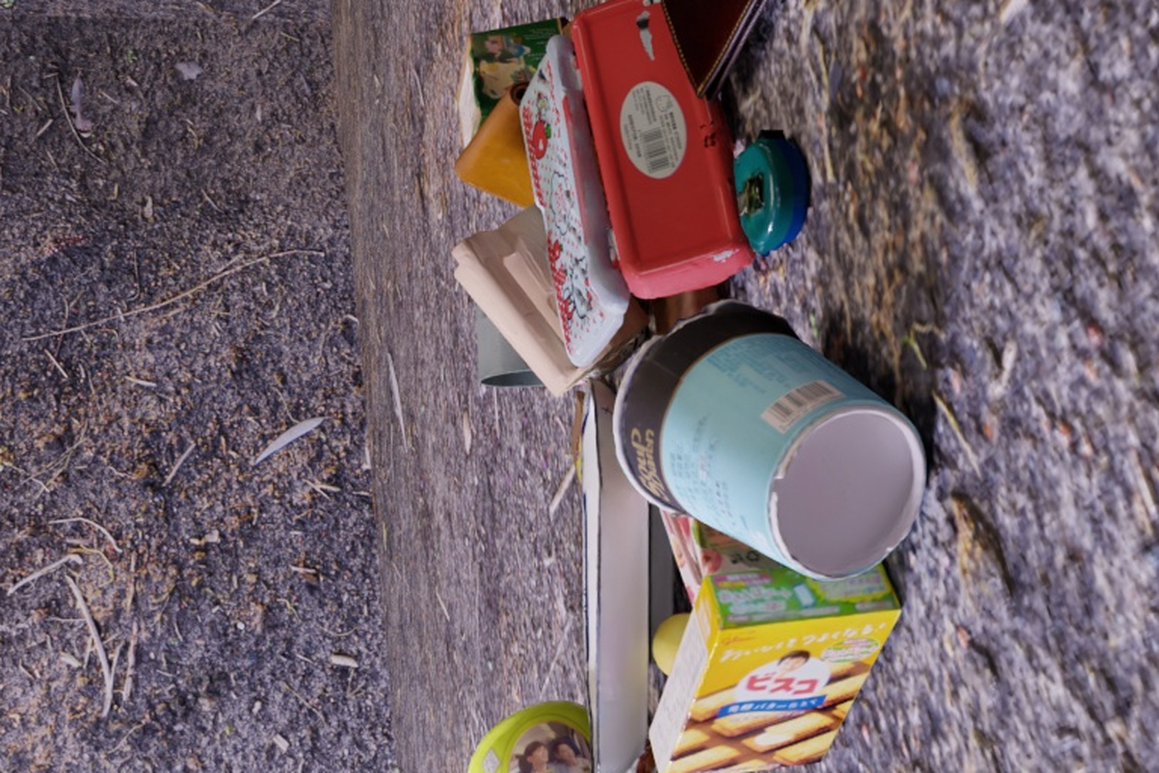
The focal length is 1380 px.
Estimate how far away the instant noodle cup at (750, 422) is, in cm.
61.7
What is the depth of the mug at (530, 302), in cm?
87.3
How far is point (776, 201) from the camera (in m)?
0.699
